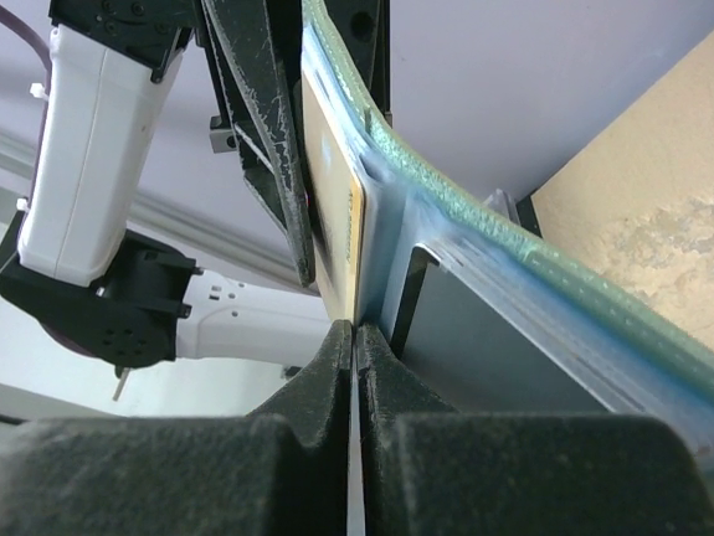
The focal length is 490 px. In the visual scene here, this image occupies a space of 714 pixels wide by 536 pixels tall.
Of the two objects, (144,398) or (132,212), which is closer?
(132,212)

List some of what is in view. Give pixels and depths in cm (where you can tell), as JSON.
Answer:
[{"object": "green cover", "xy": [487, 223], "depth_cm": 9.6}, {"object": "tan-orange credit card", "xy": [332, 206], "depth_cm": 14.3}, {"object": "grey card", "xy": [507, 355]}]

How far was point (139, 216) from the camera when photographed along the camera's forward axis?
701mm

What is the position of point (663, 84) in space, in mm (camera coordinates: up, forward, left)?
(188, 495, -314)

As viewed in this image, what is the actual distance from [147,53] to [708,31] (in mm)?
547

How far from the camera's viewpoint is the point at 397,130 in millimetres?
617

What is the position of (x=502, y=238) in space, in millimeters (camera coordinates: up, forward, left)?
(6, 94, -28)

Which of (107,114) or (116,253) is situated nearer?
(107,114)

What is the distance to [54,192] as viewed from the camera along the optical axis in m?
0.31

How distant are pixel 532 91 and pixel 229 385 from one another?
8.417 feet

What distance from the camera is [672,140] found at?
45.7 cm

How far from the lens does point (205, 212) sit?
2.381 ft

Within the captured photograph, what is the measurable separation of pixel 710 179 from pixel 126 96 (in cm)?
44.7

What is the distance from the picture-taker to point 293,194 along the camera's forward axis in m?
0.16

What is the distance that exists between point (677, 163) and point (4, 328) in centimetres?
289.6

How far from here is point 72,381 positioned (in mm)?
2446

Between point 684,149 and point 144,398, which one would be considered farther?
point 144,398

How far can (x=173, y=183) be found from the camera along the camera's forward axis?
0.69 meters
